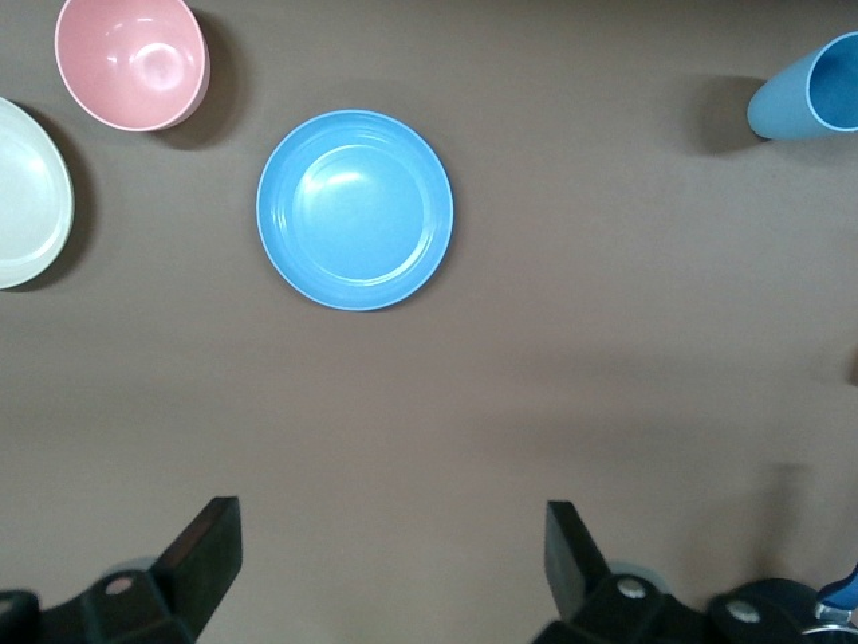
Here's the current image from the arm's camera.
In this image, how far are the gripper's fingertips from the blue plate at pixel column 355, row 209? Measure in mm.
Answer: about 420 mm
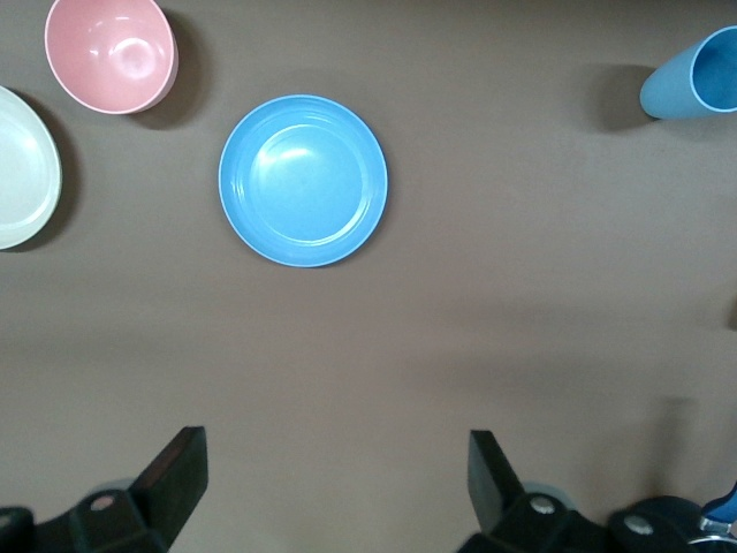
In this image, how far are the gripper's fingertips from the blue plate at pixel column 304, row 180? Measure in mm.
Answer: about 420 mm
